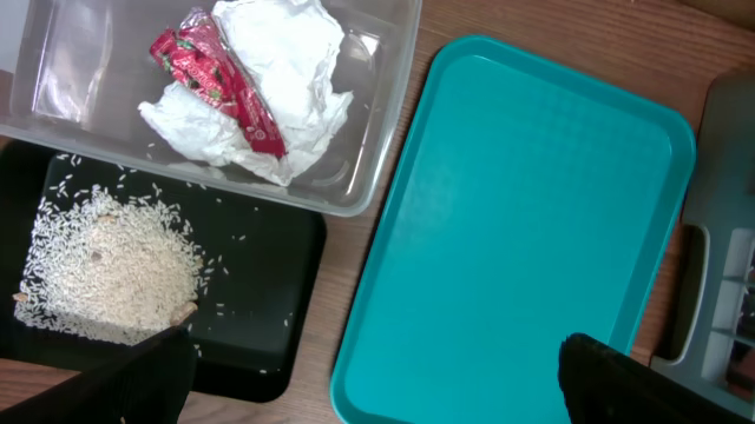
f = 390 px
**Question:** Which way should I jog the tool to line it up with the red wrapper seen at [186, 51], left or right? Tell me briefly.
**Answer:** Hmm, left.

**Question:** Which way should I jog the tool to line it up with the black tray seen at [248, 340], left or right? Tell me briefly.
**Answer:** Hmm, left.

**Question:** Along the line the hand is pointing, how far ahead of the fingertips does the red wrapper lie in cm? Tell me briefly.
**Answer:** 27 centimetres or so.

**Question:** remaining fingertip advance to the black tray in cm? Tell me briefly.
**Answer:** Something like 21 centimetres.

